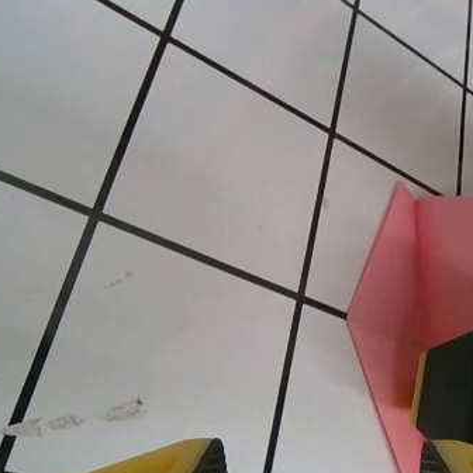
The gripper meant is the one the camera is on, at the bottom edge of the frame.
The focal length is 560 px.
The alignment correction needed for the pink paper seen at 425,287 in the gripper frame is 5.9 cm to the right and 7.9 cm down.
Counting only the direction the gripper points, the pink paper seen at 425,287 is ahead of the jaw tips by 20.5 cm.
